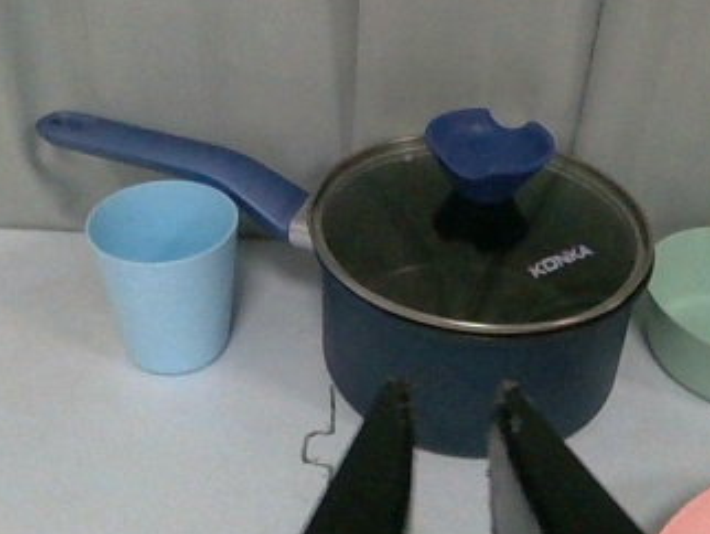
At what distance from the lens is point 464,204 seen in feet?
1.449

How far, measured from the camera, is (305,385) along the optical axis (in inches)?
18.70

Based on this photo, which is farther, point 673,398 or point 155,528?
point 673,398

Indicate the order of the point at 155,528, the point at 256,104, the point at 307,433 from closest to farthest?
the point at 155,528 → the point at 307,433 → the point at 256,104

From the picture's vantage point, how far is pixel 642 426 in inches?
18.01

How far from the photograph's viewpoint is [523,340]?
0.383 m

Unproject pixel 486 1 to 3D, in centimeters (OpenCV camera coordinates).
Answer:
(6.8, -13.7, 44.6)

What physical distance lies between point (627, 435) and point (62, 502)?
0.908 ft

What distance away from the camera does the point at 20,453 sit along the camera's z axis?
436 mm

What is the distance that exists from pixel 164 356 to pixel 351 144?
15.7 cm

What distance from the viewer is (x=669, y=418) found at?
46.3cm

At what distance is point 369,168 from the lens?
0.473m

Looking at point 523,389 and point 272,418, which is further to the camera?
point 272,418

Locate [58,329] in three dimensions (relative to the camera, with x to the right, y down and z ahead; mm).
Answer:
(-169, 35, 504)

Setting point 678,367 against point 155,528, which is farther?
point 678,367

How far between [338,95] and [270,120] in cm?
4.2

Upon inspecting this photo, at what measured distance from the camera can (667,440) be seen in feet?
1.481

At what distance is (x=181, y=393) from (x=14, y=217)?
7.43 inches

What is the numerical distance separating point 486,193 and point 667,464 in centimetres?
16.2

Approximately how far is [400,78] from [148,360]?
0.203 m

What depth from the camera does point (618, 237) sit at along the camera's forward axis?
0.427 meters

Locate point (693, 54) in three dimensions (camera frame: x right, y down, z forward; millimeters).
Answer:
(179, -113, 457)

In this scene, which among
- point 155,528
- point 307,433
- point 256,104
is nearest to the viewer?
point 155,528
